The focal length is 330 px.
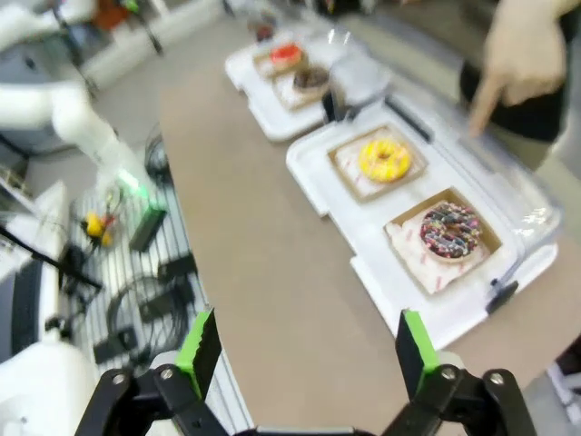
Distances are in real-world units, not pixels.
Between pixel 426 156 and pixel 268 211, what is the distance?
311 mm

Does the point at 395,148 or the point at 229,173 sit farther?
the point at 229,173

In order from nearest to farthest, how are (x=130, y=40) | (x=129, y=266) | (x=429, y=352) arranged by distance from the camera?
(x=429, y=352)
(x=129, y=266)
(x=130, y=40)

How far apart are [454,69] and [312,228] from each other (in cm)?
202.5

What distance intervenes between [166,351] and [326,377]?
0.40 meters

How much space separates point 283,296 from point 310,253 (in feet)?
0.27

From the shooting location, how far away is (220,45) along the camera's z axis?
9.556 feet

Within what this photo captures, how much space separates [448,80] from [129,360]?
2.23 meters

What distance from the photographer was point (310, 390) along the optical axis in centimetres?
42.8

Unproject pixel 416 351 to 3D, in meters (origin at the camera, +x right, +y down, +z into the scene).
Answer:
(0.045, 0.045, 0.107)

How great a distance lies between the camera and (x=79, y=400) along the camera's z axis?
27.8 cm

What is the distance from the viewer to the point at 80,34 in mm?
2788

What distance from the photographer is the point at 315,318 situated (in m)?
0.48

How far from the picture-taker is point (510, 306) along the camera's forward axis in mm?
402

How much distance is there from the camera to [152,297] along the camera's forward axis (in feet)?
2.41

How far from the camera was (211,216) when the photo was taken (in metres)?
0.64

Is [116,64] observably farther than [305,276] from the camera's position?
Yes

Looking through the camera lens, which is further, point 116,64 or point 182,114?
point 116,64

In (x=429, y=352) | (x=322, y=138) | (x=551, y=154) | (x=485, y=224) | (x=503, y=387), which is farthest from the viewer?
(x=551, y=154)

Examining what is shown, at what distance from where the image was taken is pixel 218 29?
320.1cm

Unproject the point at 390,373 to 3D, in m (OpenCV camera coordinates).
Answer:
(0.137, 0.206, 0.409)

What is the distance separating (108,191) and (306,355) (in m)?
0.81

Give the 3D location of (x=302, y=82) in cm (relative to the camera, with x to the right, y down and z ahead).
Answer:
(2.7, -34.6, 74.7)
